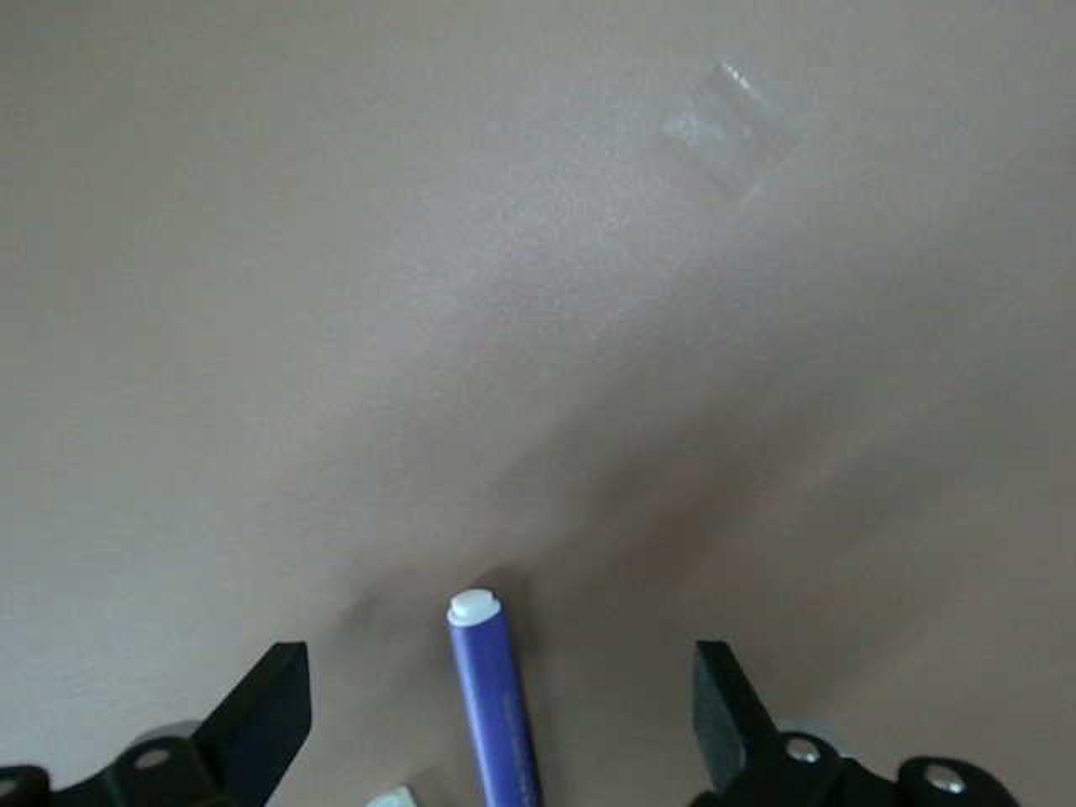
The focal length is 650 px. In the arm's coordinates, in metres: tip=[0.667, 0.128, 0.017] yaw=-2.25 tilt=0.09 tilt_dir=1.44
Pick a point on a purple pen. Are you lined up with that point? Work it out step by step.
Purple pen: at (493, 703)
Spot straight below the gripper: (505, 646)
Offset right in the image ≈ -0.004 m
Offset up in the image ≈ -0.016 m
Image right, in the arm's axes = (cos(yaw), sin(yaw)) = (cos(-2.25), sin(-2.25)) = (-0.628, -0.778)
Image up, in the arm's axes = (-sin(yaw), cos(yaw)) = (0.778, -0.628)
Move = offset right × image right + offset up × image up = -0.004 × (-0.628, -0.778) + (-0.016) × (0.778, -0.628) = (-0.010, 0.013) m
Target = tip + move = (0.667, 0.128) + (-0.010, 0.013) = (0.657, 0.141) m
Distance to move = √((-0.010)² + 0.013²) = 0.016 m
Lined up (within 0.02 m)? 0.016 < 0.02, so yes
